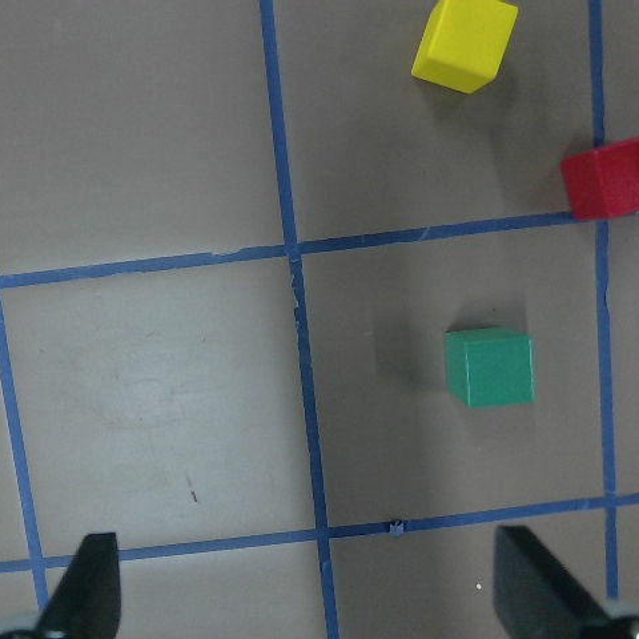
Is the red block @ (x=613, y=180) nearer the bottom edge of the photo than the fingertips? no
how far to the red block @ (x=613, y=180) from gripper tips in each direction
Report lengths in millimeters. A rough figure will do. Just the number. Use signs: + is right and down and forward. [235, -125, 286]
